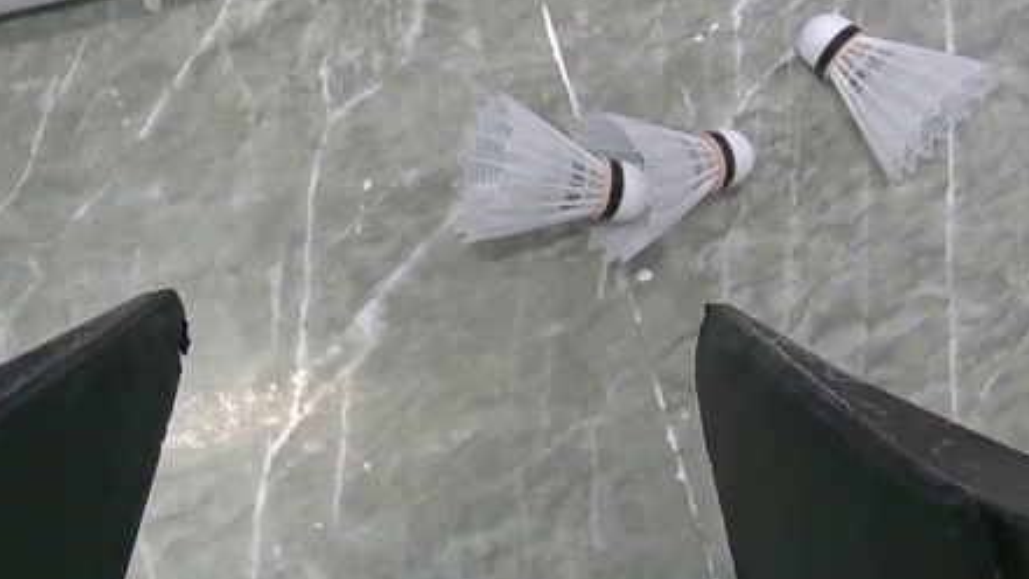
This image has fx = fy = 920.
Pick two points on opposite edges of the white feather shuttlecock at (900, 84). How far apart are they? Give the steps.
True size ≈ 7.8 cm
Edge pixels: (828, 14), (948, 132)
Size in the image = √((948 - 828)² + (132 - 14)²) = 168 px
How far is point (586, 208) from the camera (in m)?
0.385
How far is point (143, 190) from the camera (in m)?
0.396
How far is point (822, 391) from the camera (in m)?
0.103
